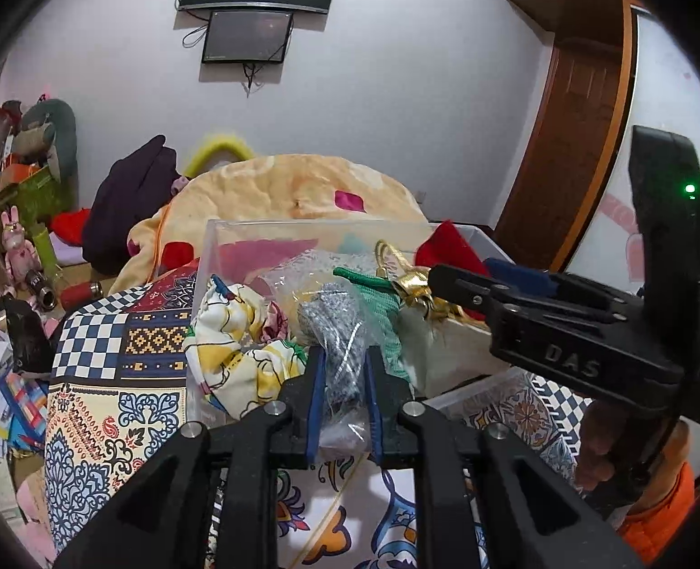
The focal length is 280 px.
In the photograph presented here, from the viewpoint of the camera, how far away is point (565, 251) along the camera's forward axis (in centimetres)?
105.3

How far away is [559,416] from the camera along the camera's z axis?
187 millimetres

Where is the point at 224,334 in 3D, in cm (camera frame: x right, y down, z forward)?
(-5.5, 2.2, 11.3)

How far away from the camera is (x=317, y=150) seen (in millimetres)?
1404

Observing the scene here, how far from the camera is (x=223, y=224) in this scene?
0.607 ft

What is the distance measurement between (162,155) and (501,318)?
92.3 centimetres

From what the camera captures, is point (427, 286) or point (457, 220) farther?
point (457, 220)

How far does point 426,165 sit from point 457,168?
27.9cm

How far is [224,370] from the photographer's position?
9.9 cm

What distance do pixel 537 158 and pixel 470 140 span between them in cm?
61.6

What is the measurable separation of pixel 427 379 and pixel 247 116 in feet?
4.78

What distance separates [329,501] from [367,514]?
24 mm

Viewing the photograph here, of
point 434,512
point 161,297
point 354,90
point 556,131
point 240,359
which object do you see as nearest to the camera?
point 434,512

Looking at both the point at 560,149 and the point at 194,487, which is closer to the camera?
the point at 194,487

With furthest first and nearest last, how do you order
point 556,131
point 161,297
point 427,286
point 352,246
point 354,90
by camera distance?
point 556,131
point 354,90
point 161,297
point 352,246
point 427,286

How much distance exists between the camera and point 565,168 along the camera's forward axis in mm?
1417

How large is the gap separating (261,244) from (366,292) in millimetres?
90

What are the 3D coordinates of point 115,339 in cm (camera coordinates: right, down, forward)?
(-19.8, 4.6, 16.8)

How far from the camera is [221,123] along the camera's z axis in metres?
1.12

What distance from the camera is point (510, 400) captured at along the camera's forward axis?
198mm

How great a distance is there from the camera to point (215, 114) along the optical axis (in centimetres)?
107.5

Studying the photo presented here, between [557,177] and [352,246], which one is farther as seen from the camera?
[557,177]

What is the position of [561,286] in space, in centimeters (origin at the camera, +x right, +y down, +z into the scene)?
(13.6, 0.2, 14.1)
